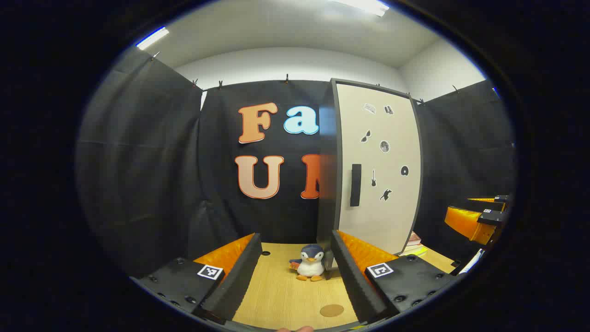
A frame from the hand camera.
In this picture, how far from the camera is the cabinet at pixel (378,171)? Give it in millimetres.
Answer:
454 millimetres.
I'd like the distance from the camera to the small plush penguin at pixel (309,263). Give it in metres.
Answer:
It's 0.522 metres away.
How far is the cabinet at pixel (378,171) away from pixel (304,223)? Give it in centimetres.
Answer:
Approximately 67.8 centimetres.
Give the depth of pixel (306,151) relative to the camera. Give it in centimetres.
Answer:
Its depth is about 94.5 centimetres.
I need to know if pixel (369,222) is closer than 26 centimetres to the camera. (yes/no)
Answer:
no
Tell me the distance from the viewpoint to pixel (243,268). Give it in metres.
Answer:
I'd estimate 0.083 metres.
